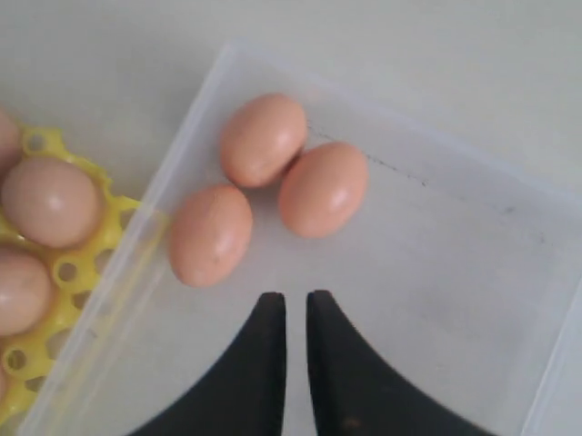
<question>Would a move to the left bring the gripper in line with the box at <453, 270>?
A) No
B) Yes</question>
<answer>A</answer>
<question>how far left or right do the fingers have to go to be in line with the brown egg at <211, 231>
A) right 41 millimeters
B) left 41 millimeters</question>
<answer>B</answer>
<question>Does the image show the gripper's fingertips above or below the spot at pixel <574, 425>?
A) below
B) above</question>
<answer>B</answer>
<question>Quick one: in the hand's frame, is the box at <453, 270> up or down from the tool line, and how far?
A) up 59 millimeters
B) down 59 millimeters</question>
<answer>B</answer>
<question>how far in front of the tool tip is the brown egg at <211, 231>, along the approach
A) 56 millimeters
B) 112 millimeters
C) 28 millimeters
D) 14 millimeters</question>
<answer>B</answer>
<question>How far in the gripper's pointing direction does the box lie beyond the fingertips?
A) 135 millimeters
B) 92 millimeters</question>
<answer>A</answer>
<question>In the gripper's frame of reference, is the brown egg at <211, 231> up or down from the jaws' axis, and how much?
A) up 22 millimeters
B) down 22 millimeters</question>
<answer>B</answer>
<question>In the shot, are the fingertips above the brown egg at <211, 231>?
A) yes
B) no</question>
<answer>B</answer>
